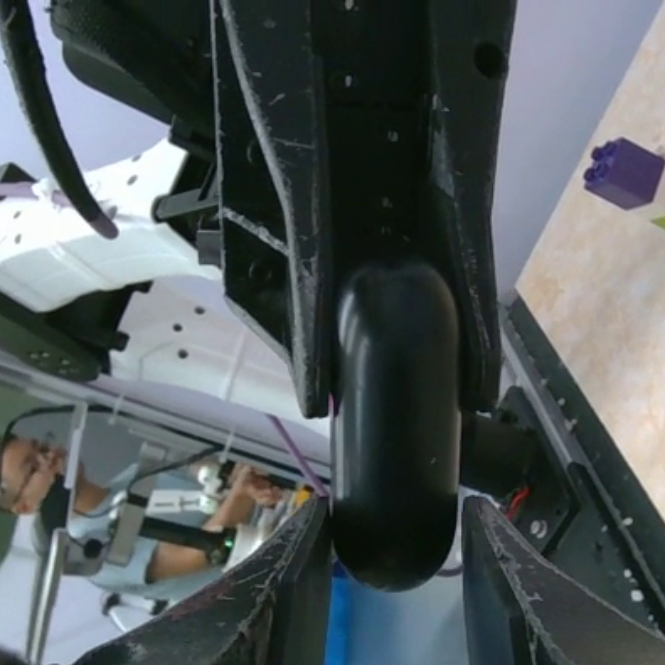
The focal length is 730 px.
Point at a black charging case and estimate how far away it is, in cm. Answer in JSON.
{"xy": [394, 404], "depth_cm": 12.6}
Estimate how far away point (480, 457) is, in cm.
58.9
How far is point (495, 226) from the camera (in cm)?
84.2
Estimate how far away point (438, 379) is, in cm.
12.7
